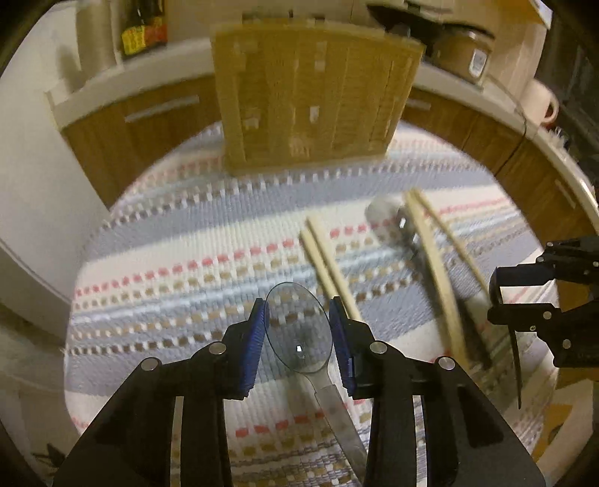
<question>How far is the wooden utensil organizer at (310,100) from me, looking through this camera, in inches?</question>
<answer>Around 6.3in.</answer>
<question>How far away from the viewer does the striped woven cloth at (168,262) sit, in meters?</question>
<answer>Around 0.162m.</answer>
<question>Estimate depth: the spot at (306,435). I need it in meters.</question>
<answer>Around 0.108m.</answer>
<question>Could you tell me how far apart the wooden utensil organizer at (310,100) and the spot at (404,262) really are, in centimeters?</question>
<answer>Around 15.4cm.</answer>
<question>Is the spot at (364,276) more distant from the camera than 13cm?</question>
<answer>Yes.</answer>
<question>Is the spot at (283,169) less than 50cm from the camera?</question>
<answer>Yes.</answer>
